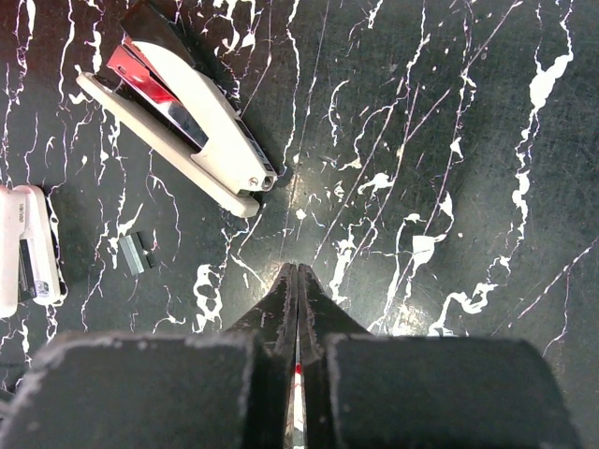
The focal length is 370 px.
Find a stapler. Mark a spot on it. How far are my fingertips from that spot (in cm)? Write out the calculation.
Where the fingertips would meet: pixel (298, 276), depth ≈ 14.9 cm
Stapler: pixel (165, 97), depth ≈ 23.8 cm
Ahead = object depth − fingertip depth = 23.8 − 14.9 = 8.9 cm
Right of the fingertips ≈ -8.8 cm
Down from the fingertips ≈ -10.5 cm
Total distance = √(ahead² + right² + down²) = √(8.9² + (-8.8)² + (-10.5)²) = 16.3 cm
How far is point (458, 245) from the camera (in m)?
0.22
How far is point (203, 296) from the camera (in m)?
0.28
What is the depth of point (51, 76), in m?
0.29
